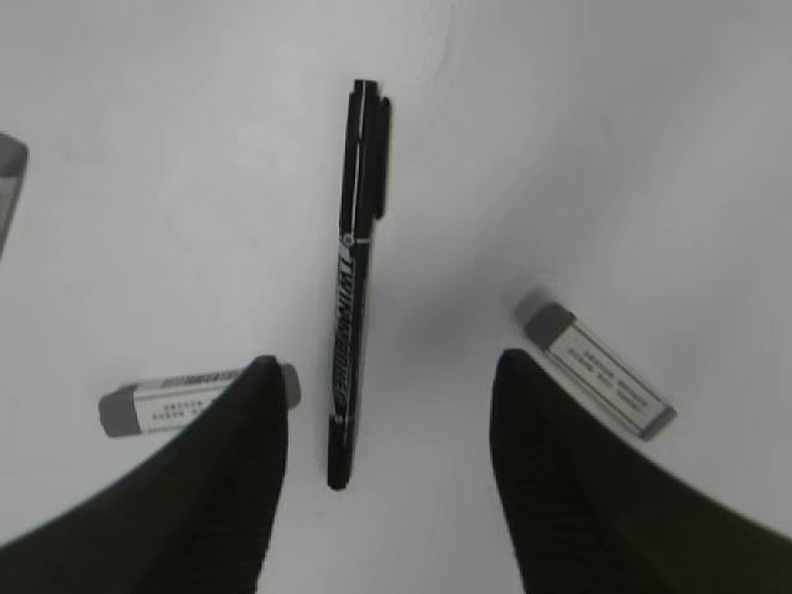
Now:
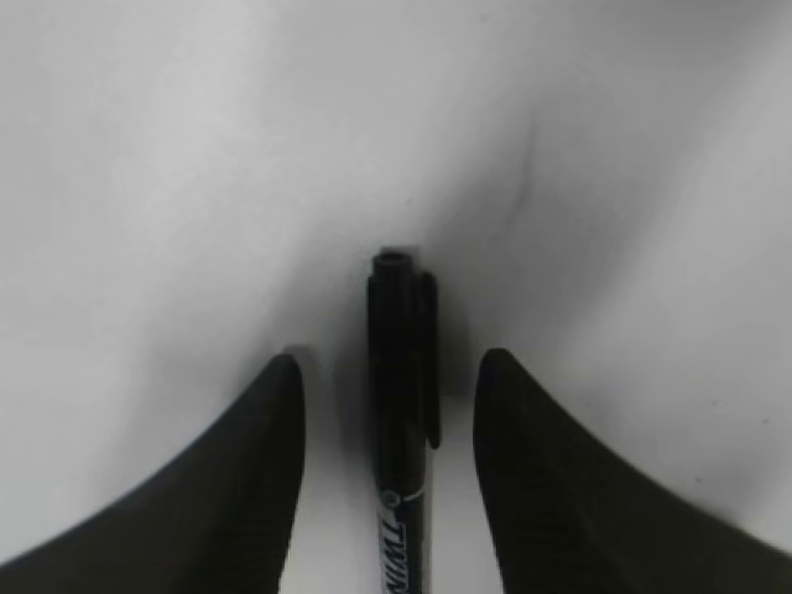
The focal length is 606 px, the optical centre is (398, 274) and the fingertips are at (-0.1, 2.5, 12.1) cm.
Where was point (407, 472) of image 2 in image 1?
[360, 220]
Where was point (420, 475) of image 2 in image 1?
[367, 230]
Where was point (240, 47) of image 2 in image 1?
out of view
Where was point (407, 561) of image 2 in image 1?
[354, 289]
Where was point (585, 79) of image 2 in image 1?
out of view
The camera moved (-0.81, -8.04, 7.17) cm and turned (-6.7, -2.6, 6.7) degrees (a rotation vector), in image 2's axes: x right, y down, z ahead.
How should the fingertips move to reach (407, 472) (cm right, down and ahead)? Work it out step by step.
Same point in image 1: (360, 220)
Lens distortion: small
With the camera's turn undone = (360, 220) rotated by (6.7, 2.6, -6.7) degrees = (377, 151)
Shift in y = 151 − 472 = -321 px
Pixels from centre = 151 − 274 = -123 px
Depth = (focal length × move down − pixels from centre × move ahead) ÷ shift = (606 × (-8.04) − (-123) × 7.17) ÷ (-321) = (-4872.24 − (-881.91)) ÷ (-321) = -3990.33 ÷ (-321) = 12.4 cm
Right of the camera = (x − centre x) × depth ÷ focal length = (407 − 398) × 12.4 ÷ 606 = 0.2 cm
Down from the camera = (y − centre y) × depth ÷ focal length = (472 − 274) × 12.4 ÷ 606 = 4.1 cm
Offset = (right, down, depth) − fingertips = (0.2, 4.1, 12.4) − (-0.1, 2.5, 12.1) = (0.3, 1.6, 0.3) cm
Would closing now pinch that exact spot? maybe
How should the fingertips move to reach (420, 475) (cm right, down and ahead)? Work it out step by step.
Same point in image 1: (367, 230)
Lens distortion: small
With the camera's turn undone = (367, 230) rotated by (6.7, 2.6, -6.7) degrees = (385, 160)
Shift in y = 160 − 475 = -315 px
Pixels from centre = 160 − 274 = -114 px
Depth = (focal length × move down − pixels from centre × move ahead) ÷ shift = (606 × (-8.04) − (-114) × 7.17) ÷ (-315) = (-4872.24 − (-817.38)) ÷ (-315) = -4054.86 ÷ (-315) = 12.9 cm
Right of the camera = (x − centre x) × depth ÷ focal length = (420 − 398) × 12.9 ÷ 606 = 0.5 cm
Down from the camera = (y − centre y) × depth ÷ focal length = (475 − 274) × 12.9 ÷ 606 = 4.3 cm
Offset = (right, down, depth) − fingertips = (0.5, 4.3, 12.9) − (-0.1, 2.5, 12.1) = (0.6, 1.8, 0.8) cm
Would closing now pinch that exact spot? no
